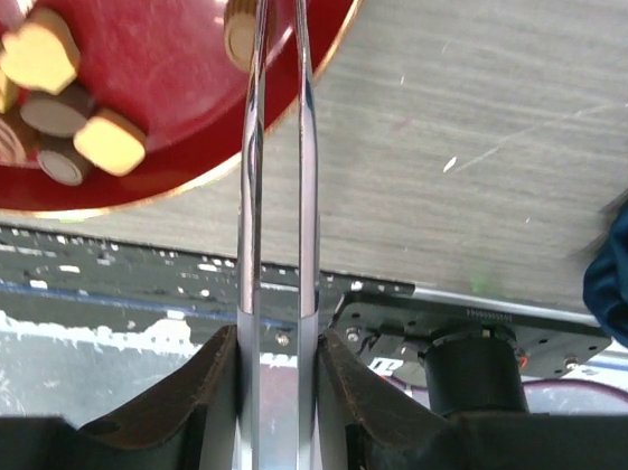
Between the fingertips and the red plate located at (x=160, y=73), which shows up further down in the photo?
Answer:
the fingertips
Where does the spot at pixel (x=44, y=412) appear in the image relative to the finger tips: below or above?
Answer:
below
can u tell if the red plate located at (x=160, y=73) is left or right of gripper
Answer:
left
